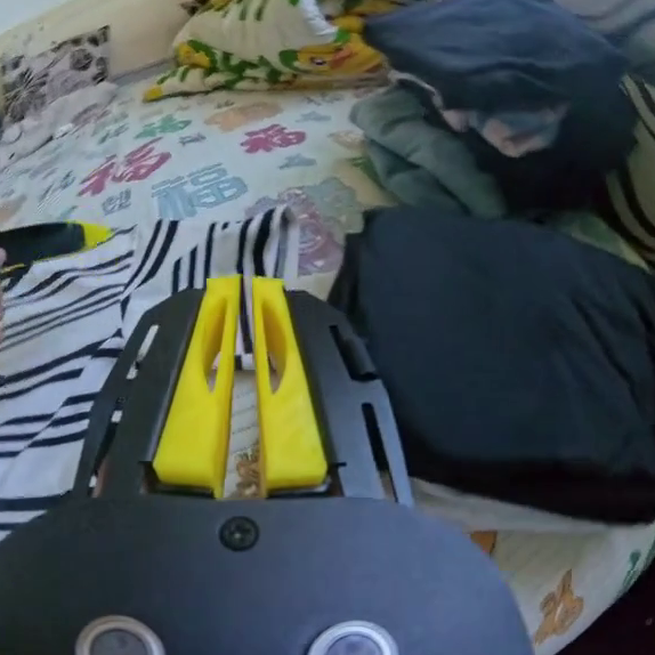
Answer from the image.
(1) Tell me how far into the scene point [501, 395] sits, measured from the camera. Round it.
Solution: 0.15 m
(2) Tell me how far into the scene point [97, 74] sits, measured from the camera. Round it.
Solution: 1.13 m
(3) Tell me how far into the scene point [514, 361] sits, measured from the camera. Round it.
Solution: 0.16 m
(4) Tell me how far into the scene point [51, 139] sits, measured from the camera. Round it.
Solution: 0.90 m
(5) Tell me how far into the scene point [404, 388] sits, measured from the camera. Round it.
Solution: 0.16 m
